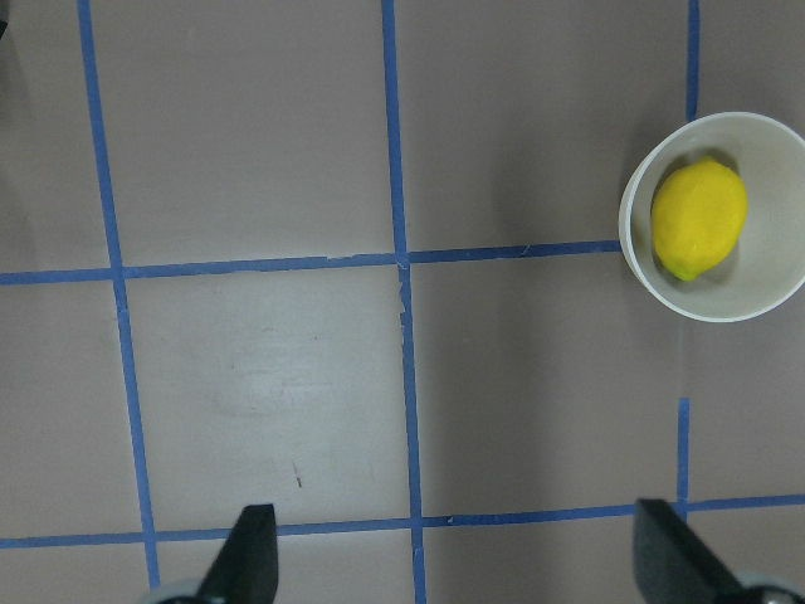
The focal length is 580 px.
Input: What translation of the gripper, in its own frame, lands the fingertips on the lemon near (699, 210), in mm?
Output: Move the gripper 201 mm to the right, 95 mm up and 281 mm forward.
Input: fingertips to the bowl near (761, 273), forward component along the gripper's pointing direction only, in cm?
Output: Estimated 30.4 cm.
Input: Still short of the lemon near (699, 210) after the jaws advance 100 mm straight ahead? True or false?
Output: True.
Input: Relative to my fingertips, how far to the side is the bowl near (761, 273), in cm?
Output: I'd say 26.3 cm to the right.
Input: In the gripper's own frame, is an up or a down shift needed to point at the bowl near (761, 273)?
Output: In the end effector's frame, pointing straight at the bowl near (761, 273) requires the gripper to move up.
